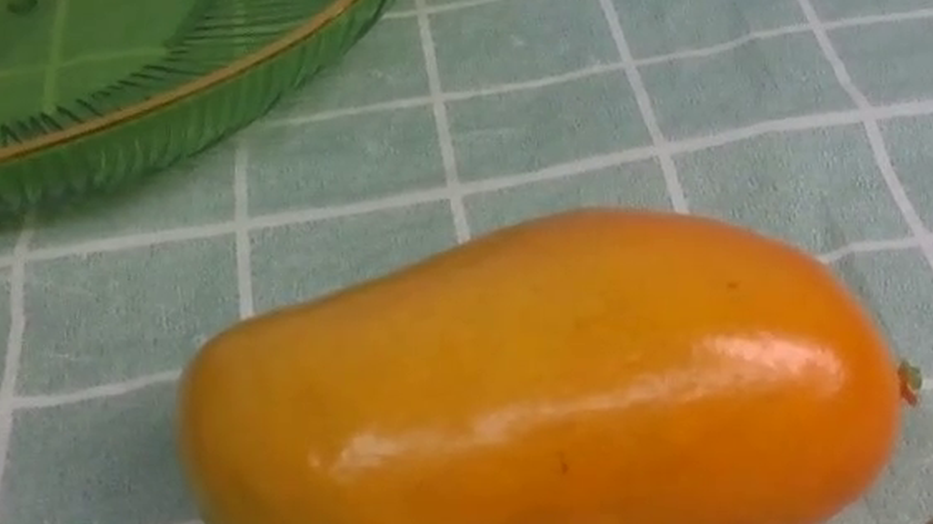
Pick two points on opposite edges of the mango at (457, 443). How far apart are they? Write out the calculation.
True size ≈ 11.2 cm
Endpoints: (207, 523), (868, 314)
Apparent size = sqrt((868 - 207)^2 + (523 - 314)^2) = 693 px
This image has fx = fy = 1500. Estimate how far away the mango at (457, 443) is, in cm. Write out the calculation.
Depth = focal length * true size / apparent size = 1500 * 11.2 / 693 = 24.2 cm
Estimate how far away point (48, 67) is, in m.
0.39
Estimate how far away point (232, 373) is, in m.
0.24
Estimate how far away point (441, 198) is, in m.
0.34
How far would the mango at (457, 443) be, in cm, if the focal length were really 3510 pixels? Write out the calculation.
Depth = focal length * true size / apparent size = 3510 * 11.2 / 693 = 56.7 cm
